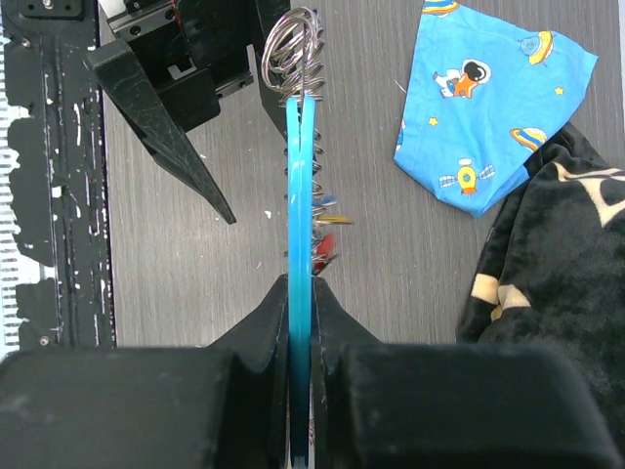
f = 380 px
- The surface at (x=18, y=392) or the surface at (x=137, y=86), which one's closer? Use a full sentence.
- From the camera's viewpoint, the closer of the surface at (x=137, y=86) and the surface at (x=18, y=392) is the surface at (x=18, y=392).
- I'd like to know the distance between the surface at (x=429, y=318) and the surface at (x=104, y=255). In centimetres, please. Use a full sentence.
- From the surface at (x=429, y=318) to the surface at (x=104, y=255) it is 41.7 centimetres.
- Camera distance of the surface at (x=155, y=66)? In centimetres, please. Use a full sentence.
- The image puts the surface at (x=155, y=66) at a depth of 22.0 centimetres.
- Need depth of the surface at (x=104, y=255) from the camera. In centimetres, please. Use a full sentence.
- Along the camera's viewing axis, the surface at (x=104, y=255) is 45.9 centimetres out.
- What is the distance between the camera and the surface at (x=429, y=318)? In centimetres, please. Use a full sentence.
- From where the picture was taken, the surface at (x=429, y=318) is about 50.6 centimetres away.
